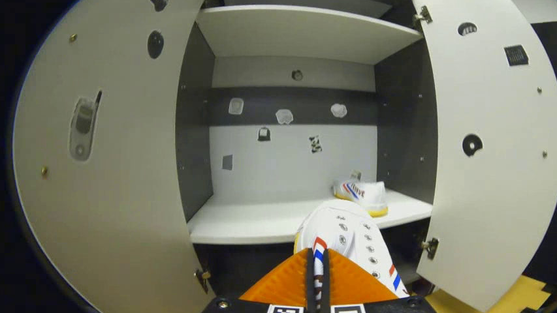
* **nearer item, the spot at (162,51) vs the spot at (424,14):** The spot at (162,51).
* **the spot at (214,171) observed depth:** 52.3cm.
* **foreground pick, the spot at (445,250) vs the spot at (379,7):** The spot at (445,250).
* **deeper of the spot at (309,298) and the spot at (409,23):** The spot at (409,23).
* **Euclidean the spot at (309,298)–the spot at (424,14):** 56.0cm.
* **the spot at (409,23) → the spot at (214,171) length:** 65.2cm.
